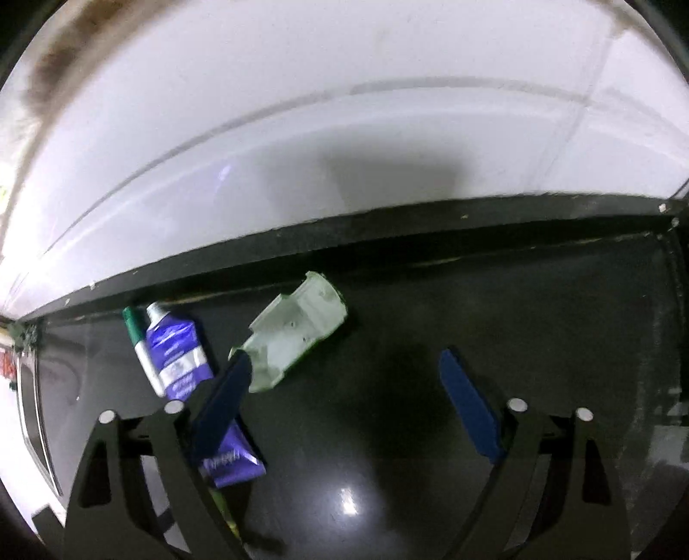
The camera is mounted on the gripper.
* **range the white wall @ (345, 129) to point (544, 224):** 14.0 cm.
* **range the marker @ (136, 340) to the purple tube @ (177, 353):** 6.5 cm.
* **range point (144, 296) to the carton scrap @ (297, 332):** 15.9 cm.
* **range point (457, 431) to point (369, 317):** 9.8 cm.
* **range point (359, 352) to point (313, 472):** 9.3 cm.
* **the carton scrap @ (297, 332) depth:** 15.5 cm.
